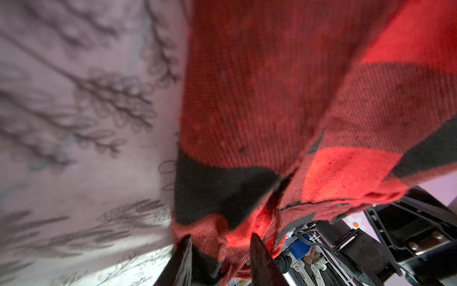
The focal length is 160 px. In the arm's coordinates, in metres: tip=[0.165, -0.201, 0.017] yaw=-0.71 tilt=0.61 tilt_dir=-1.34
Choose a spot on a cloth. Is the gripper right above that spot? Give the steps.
Cloth: pixel (354, 102)
Going straight down, the gripper lands at: (222, 240)
Error right in the picture ≈ 0.048 m
Error up in the picture ≈ 0.074 m
Picture right, in the arm's axes = (cos(yaw), sin(yaw)) = (cos(-0.71), sin(-0.71)) = (0.758, -0.652)
Picture up, in the arm's axes = (-sin(yaw), cos(yaw)) = (0.652, 0.758)
Move = error right × picture right + error up × picture up = 0.048 × (0.758, -0.652) + 0.074 × (0.652, 0.758) = (0.085, 0.025) m
Goal = tip + move = (0.165, -0.201) + (0.085, 0.025) = (0.250, -0.176) m
Distance to move = √(0.085² + 0.025²) = 0.089 m
Lined up (within 0.02 m)? 0.089 ≥ 0.02, so no
